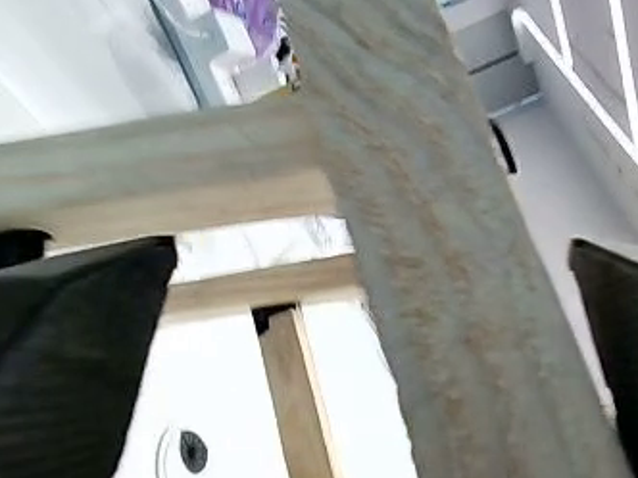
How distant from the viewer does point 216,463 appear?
0.40 m

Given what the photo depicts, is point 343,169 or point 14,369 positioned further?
point 343,169

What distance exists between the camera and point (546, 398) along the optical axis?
0.228 feet

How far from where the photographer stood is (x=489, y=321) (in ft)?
0.24

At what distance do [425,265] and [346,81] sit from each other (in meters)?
0.03

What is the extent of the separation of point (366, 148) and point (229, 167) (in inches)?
1.03

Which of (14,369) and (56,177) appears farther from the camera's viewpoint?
(56,177)

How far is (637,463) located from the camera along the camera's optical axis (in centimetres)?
7.1

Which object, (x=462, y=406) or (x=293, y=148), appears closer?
(x=462, y=406)

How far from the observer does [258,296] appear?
0.21 meters

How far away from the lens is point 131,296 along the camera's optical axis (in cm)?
8.6

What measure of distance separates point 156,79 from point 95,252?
507 mm

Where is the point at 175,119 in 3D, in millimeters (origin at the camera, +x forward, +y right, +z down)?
(102, -25, -21)

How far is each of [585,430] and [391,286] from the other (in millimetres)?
29

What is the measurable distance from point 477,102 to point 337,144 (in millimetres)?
21

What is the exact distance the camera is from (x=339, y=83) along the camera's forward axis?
86 mm

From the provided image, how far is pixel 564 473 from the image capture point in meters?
0.07

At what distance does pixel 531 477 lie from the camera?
0.07 m

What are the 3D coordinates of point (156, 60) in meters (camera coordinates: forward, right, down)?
(0.568, -0.156, -0.173)

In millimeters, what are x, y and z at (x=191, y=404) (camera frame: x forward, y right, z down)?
(401, -84, 109)

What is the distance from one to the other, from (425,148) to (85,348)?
0.05 meters
